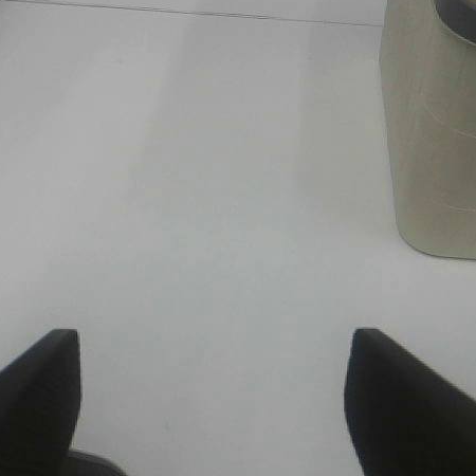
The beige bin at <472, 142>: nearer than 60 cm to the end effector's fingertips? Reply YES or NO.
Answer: YES
